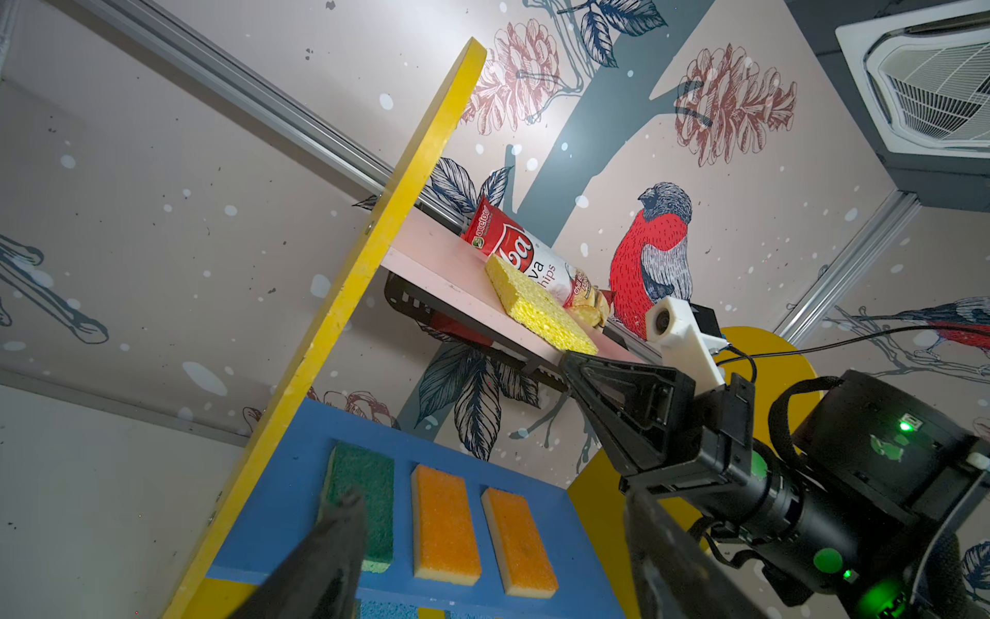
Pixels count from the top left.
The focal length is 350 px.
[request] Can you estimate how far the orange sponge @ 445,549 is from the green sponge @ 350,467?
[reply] distance from the green sponge @ 350,467 to the orange sponge @ 445,549 is roughly 12.9 centimeters
